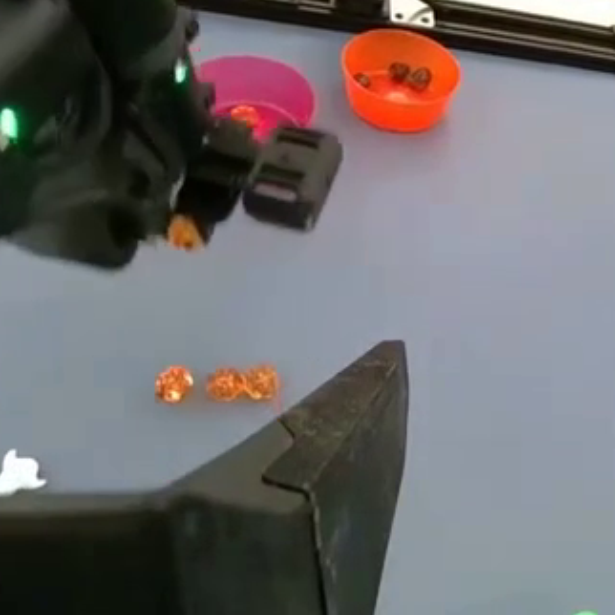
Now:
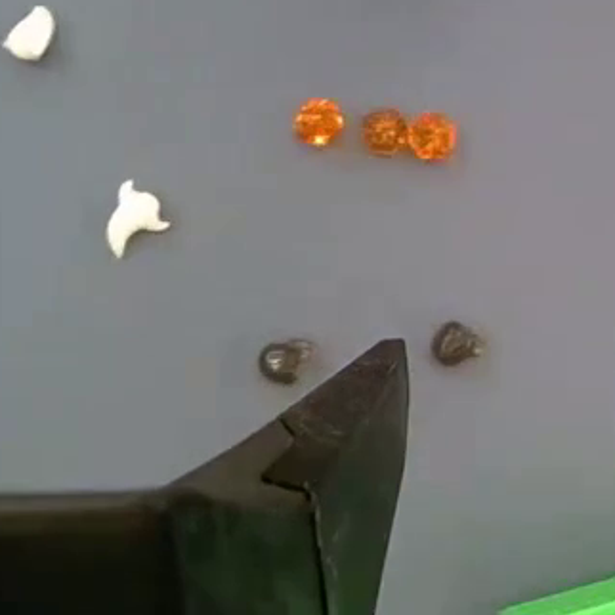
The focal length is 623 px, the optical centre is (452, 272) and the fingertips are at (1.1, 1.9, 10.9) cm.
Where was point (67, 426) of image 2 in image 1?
out of view
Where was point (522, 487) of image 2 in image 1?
out of view
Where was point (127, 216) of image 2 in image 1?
[8, 480]
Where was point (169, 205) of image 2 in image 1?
[46, 465]
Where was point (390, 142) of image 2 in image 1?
[229, 390]
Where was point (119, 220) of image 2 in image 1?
[1, 484]
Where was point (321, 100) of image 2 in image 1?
[176, 367]
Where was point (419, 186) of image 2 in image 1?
[253, 418]
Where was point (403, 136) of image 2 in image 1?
[239, 385]
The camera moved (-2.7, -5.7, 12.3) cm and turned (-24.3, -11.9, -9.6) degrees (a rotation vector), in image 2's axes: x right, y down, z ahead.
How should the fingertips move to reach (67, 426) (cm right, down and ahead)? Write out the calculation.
Same point in image 1: out of view, so can't triangulate
Depth by eye ≈ 27.3 cm
Right of the camera ≈ -17.1 cm
Down from the camera ≈ 6.9 cm
Offset = (right, down, depth) − fingertips = (-17.1, 6.9, 27.3) − (1.1, 1.9, 10.9) = (-18.2, 5.0, 16.4) cm
Between the fingers? no
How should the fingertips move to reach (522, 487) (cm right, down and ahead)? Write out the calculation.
Same point in image 1: out of view, so can't triangulate
Depth by eye ≈ 29.0 cm
Right of the camera = (x − centre x) × depth / focal length = (522 − 452) × 29.0 / 623 = 3.3 cm
Down from the camera = (y − centre y) × depth / focal length = (487 − 272) × 29.0 / 623 = 10.0 cm
Offset = (right, down, depth) − fingertips = (3.3, 10.0, 29.0) − (1.1, 1.9, 10.9) = (2.2, 8.1, 18.1) cm
Between the fingers? no
